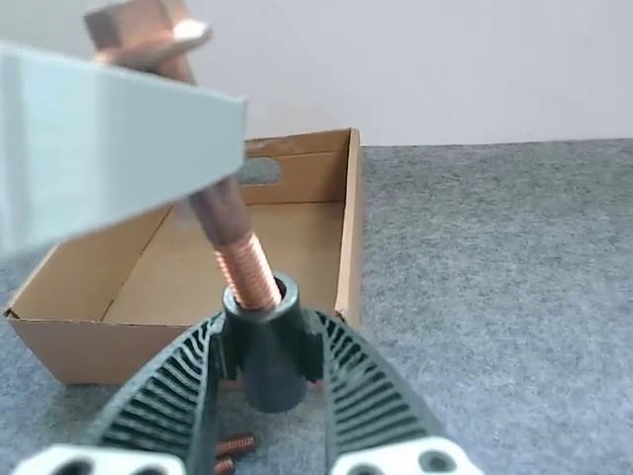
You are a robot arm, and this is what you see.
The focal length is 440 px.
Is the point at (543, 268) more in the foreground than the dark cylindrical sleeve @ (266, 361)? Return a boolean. False
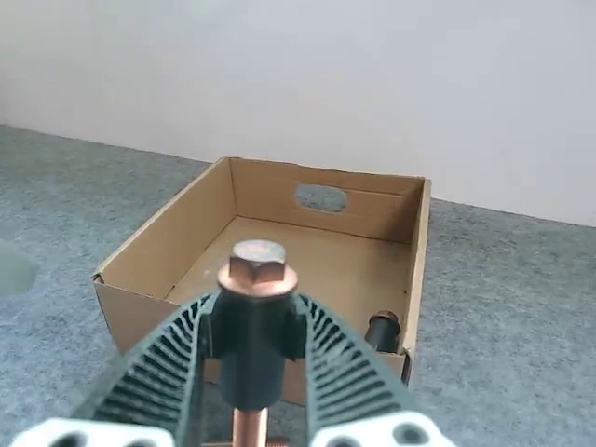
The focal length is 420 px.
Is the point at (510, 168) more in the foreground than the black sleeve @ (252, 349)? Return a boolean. False
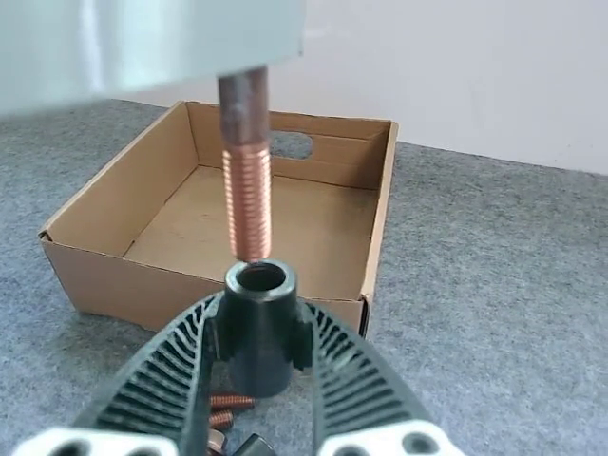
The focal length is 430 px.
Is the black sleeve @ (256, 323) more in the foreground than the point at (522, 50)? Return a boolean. True
